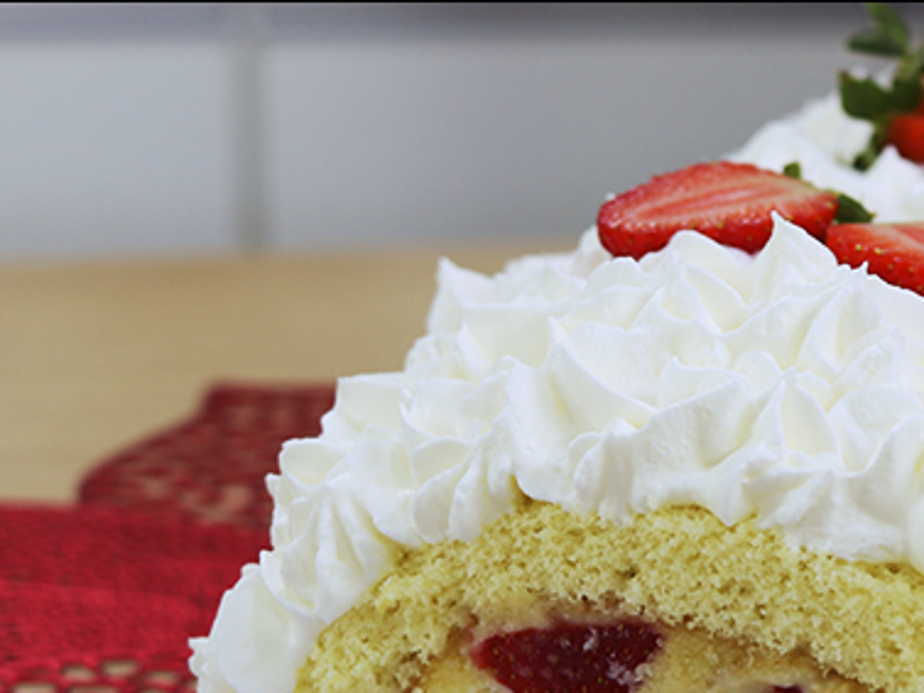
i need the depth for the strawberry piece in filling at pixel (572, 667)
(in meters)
The strawberry piece in filling at pixel (572, 667) sits about 0.367 m away.
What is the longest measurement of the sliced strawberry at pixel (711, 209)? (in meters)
0.034 m end to end.
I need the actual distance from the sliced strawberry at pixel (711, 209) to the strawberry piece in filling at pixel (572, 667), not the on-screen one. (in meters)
roughly 0.076 m
